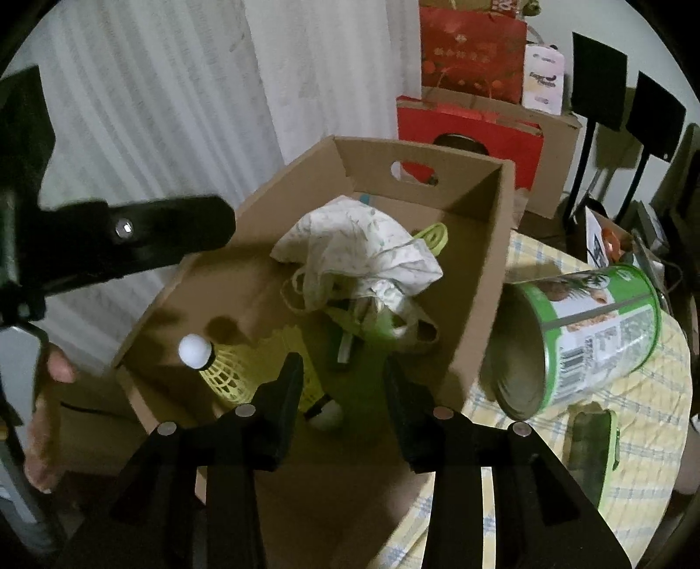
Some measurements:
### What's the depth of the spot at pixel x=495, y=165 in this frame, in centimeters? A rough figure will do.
22cm

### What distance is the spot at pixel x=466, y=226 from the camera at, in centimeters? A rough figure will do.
29cm

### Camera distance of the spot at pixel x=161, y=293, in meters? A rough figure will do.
0.20m

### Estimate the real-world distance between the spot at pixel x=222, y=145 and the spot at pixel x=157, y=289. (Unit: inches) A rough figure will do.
10in

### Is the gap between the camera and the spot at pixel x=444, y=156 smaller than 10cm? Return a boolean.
false

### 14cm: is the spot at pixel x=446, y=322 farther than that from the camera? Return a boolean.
true

